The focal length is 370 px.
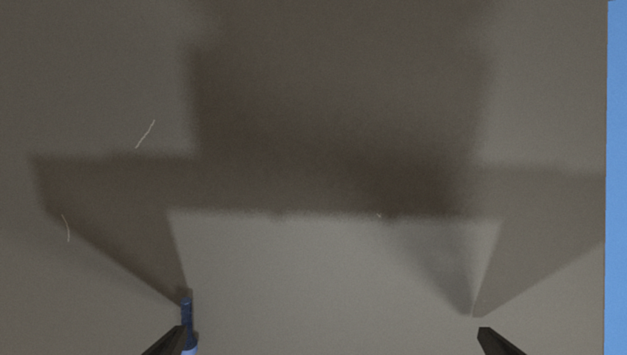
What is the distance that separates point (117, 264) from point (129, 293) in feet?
0.04

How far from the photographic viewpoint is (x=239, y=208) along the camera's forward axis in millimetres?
127

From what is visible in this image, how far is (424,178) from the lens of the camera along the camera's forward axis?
123 mm

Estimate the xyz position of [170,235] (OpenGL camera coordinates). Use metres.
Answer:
(-0.051, -0.021, -0.132)

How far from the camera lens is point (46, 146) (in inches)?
4.73

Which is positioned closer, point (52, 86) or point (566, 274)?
point (52, 86)

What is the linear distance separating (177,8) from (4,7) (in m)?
0.05

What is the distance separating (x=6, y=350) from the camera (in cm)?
15.2

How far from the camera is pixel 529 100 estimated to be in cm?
11.3

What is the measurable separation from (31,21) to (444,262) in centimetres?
15.2

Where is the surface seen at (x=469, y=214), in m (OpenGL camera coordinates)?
(0.053, -0.013, -0.127)

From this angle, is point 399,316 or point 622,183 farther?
point 622,183

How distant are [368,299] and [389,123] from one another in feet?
0.22

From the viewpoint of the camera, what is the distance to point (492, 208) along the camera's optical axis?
12.6cm

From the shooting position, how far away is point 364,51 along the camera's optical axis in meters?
0.11

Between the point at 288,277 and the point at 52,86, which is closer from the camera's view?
the point at 52,86

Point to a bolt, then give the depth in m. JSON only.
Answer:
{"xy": [188, 322], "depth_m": 0.139}

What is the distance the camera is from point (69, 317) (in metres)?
0.14
